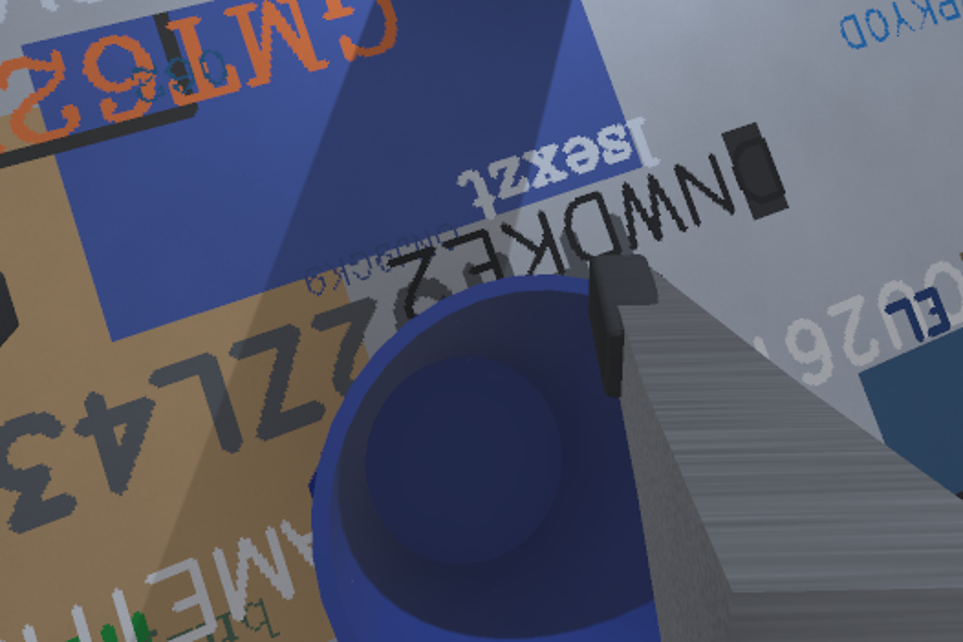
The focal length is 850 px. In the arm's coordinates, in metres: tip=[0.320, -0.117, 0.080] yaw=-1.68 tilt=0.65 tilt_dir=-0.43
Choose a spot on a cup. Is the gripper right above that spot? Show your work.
Cup: at (484, 481)
Going straight down, the gripper lands at: (294, 319)
Gap right in the image ≈ 0.050 m
Gap up in the image ≈ -0.044 m
Image right, in the arm's axes = (cos(yaw), sin(yaw)) = (cos(-1.68), sin(-1.68)) = (-0.109, -0.994)
Image up, in the arm's axes = (-sin(yaw), cos(yaw)) = (0.994, -0.109)
Move = gap right × image right + gap up × image up = 0.050 × (-0.109, -0.994) + (-0.044) × (0.994, -0.109) = (-0.049, -0.045) m
New position = tip + move = (0.320, -0.117) + (-0.049, -0.045) = (0.271, -0.162) m
Length of the move = √((-0.049)² + (-0.045)²) = 0.067 m
Lined up (within 0.02 m)? 0.067 ≥ 0.02, so no
